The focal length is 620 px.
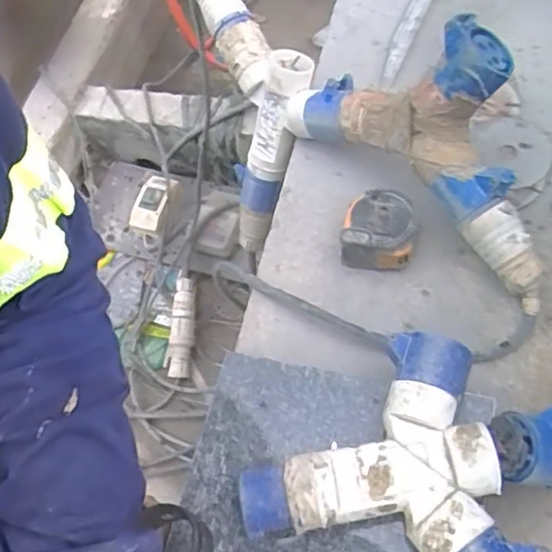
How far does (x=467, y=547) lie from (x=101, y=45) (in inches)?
60.02

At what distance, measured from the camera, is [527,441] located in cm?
40.8

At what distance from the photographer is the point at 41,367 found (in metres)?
0.329

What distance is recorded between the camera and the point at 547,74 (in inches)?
24.88

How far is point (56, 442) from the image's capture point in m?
0.317

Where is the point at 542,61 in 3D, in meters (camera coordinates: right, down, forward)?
(0.281, -0.227, 0.637)

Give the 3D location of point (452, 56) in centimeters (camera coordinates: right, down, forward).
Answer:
(13.4, -16.7, 46.2)

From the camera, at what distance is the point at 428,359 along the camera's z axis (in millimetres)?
436

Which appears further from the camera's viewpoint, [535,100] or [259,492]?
[535,100]

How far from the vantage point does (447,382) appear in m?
0.429

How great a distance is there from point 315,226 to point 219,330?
0.786 metres

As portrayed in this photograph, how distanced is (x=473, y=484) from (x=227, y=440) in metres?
0.188

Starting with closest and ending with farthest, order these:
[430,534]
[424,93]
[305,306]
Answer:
[430,534] → [424,93] → [305,306]

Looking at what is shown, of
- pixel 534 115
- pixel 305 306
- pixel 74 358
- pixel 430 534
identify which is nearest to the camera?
pixel 74 358

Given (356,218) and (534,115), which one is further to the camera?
(534,115)

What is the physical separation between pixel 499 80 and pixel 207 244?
0.983 metres

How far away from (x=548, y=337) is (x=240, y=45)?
41.9 cm

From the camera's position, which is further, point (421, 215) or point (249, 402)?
point (421, 215)

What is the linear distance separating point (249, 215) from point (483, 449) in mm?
420

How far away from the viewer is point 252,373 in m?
0.504

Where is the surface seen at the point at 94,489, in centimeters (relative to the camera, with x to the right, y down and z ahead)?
(-9.1, 10.7, 31.5)

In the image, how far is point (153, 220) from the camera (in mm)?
1404

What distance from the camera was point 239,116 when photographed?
1.339 metres
